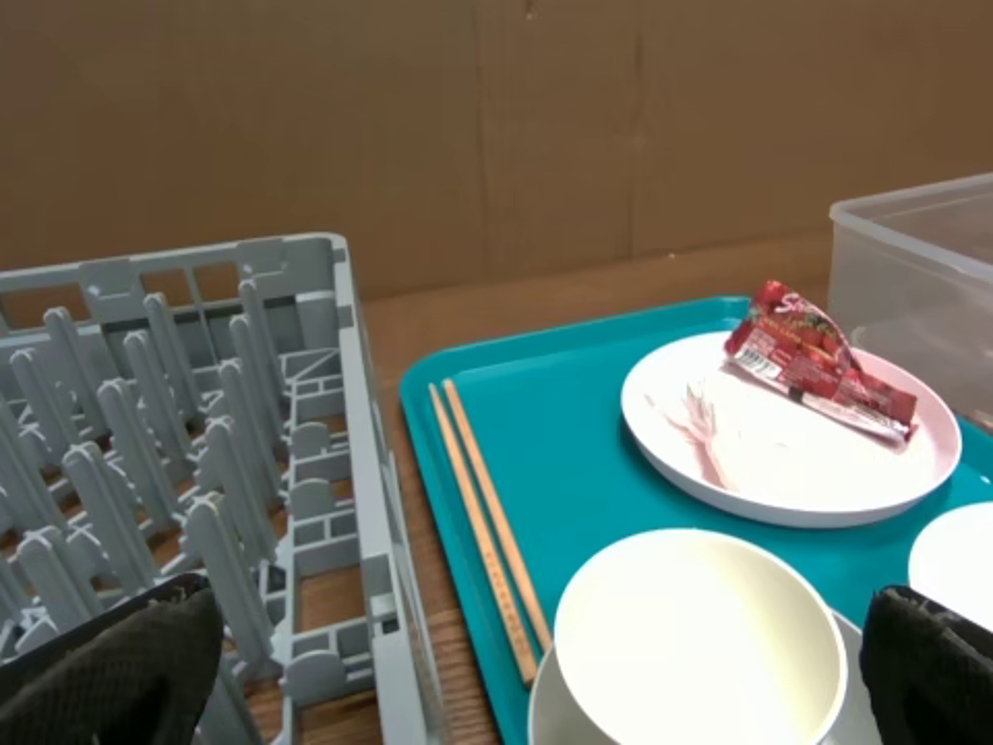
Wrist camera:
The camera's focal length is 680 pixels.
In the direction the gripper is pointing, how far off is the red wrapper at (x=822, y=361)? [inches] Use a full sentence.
The approach-axis offset between the TCP and the red wrapper at (x=822, y=361) is 12.2 inches.

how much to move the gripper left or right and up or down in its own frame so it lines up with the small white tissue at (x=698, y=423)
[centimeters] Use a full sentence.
To line the gripper up with the small white tissue at (x=698, y=423) in its own frame, it should move 9.3 centimeters to the right and 13.3 centimeters down.

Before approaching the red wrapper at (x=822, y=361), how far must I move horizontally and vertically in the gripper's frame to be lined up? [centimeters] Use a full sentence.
Aligning the claw with the red wrapper at (x=822, y=361) in gripper coordinates takes 17.4 centimeters to the right and 10.5 centimeters down.

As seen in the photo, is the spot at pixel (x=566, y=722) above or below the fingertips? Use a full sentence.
The spot at pixel (x=566, y=722) appears below the fingertips in the photo.

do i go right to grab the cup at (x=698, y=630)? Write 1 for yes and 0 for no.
1

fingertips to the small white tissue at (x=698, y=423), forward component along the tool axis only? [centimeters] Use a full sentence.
The forward offset of the small white tissue at (x=698, y=423) from the gripper's fingertips along the gripper's axis is 28.3 centimeters.

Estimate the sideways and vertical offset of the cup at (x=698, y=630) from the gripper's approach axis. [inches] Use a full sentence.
To center the cup at (x=698, y=630) on the tool axis, the gripper moves 1.7 inches to the right and 2.9 inches down.

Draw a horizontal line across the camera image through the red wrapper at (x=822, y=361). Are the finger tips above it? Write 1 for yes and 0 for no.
0.

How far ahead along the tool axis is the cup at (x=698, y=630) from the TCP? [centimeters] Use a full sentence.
Ignoring sideways offset, the cup at (x=698, y=630) is ahead of the fingertips along the gripper's axis by 6.6 centimeters.

